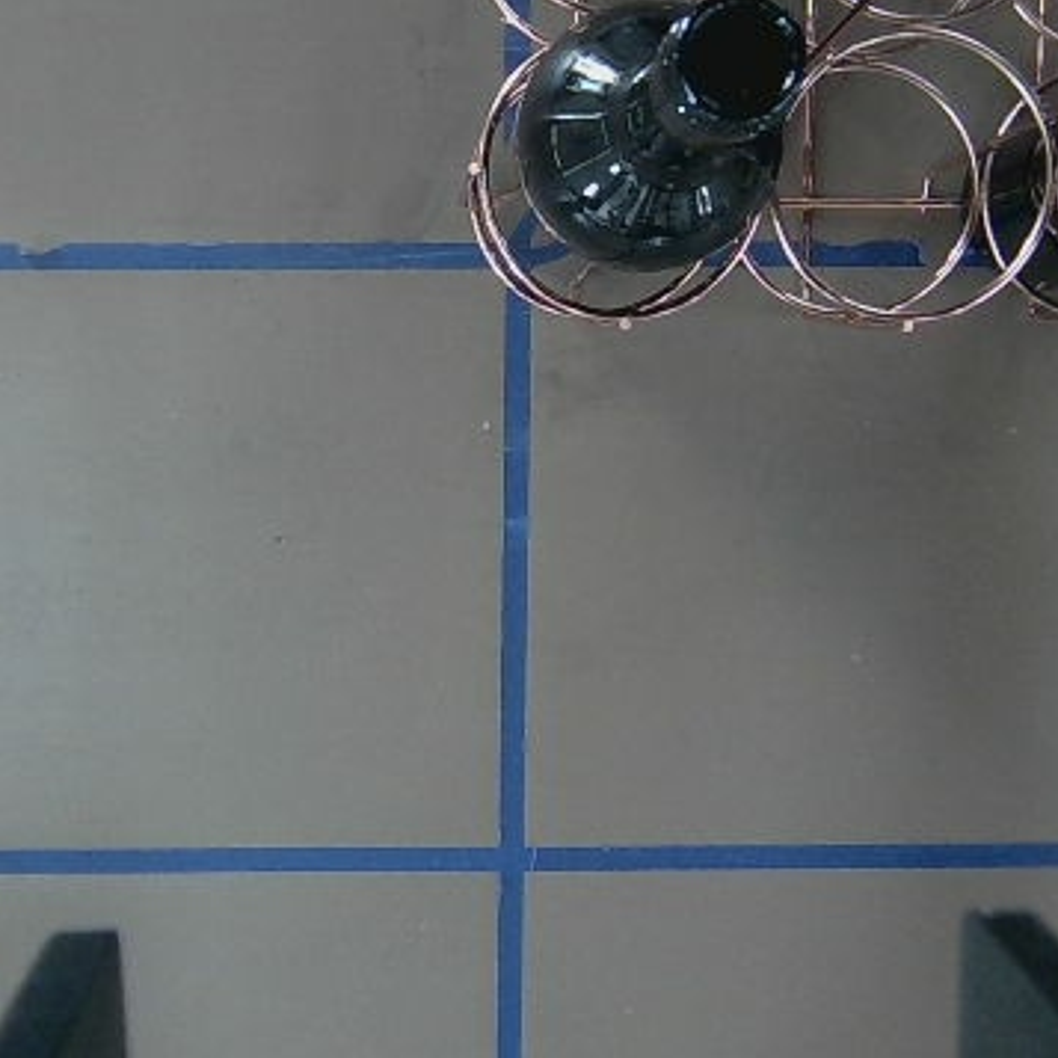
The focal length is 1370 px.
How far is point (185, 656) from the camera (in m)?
0.538
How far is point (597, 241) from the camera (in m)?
0.369
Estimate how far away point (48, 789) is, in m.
0.543
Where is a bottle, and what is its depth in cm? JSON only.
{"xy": [656, 105], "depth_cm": 29.6}
